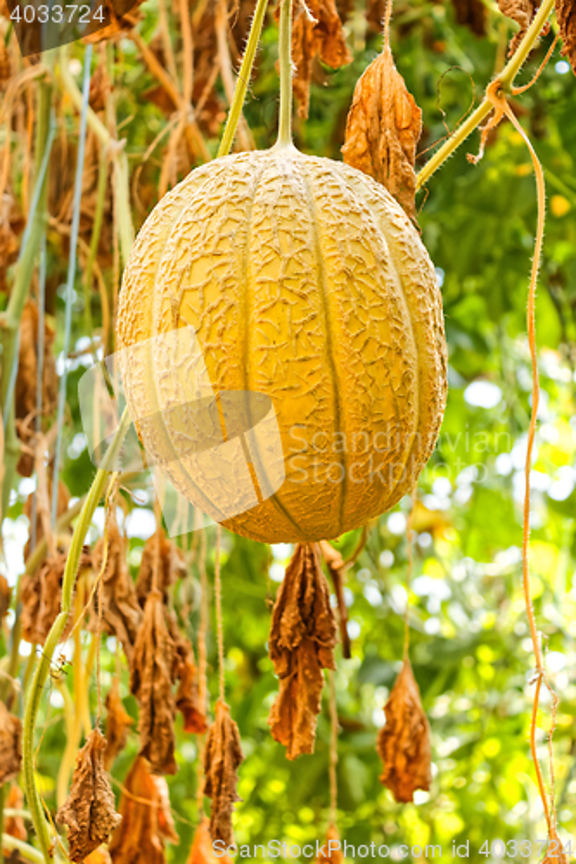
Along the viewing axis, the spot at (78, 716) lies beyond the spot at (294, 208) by 274 mm.
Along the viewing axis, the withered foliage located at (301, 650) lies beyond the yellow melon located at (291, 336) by 155 mm.
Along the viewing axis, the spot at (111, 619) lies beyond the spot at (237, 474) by 228 mm.
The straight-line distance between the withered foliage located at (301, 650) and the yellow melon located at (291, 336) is 224 mm.
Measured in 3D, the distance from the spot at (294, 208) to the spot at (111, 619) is 338 mm.
